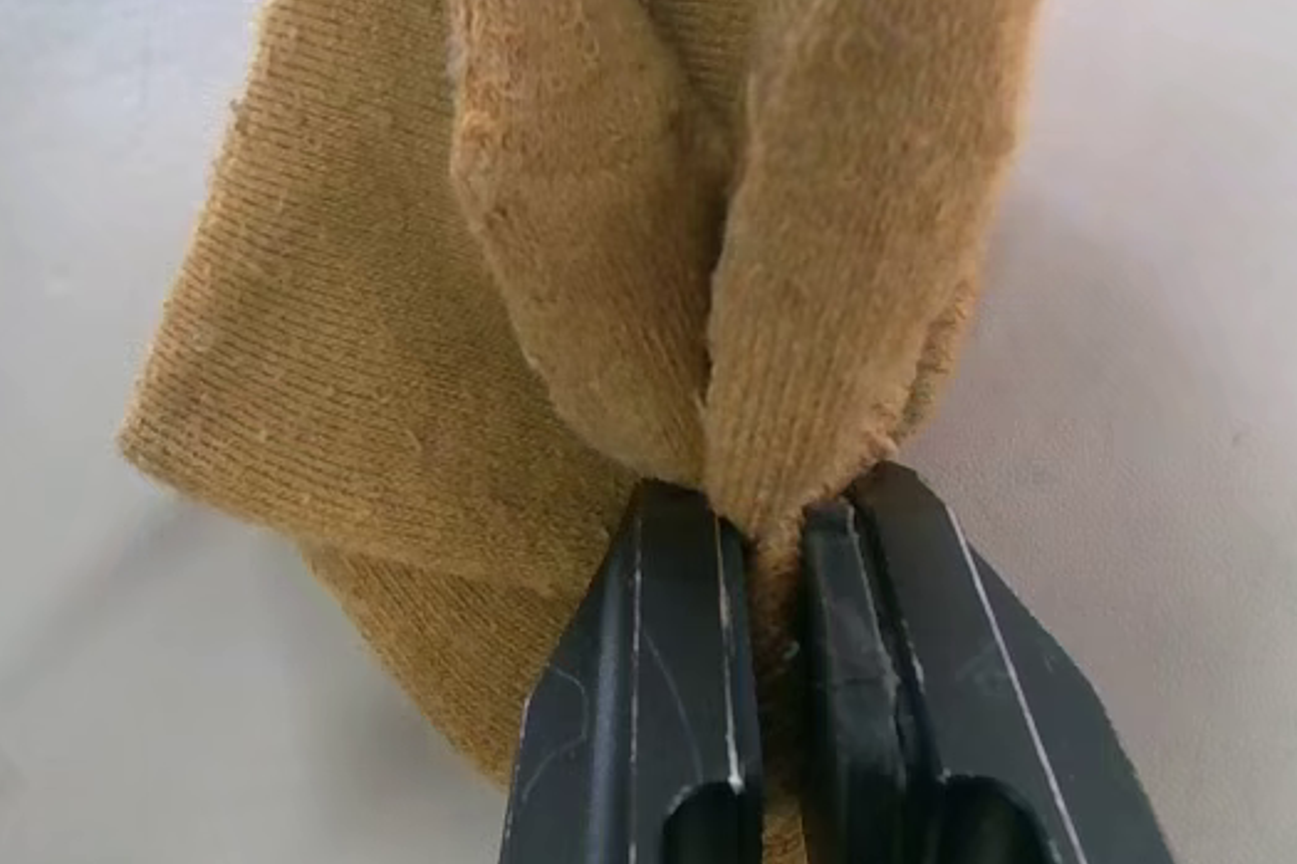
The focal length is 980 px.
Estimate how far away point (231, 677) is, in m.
0.11
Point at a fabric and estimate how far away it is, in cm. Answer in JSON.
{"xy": [615, 154], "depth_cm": 7.6}
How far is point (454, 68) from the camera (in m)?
0.08
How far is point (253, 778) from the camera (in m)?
0.10
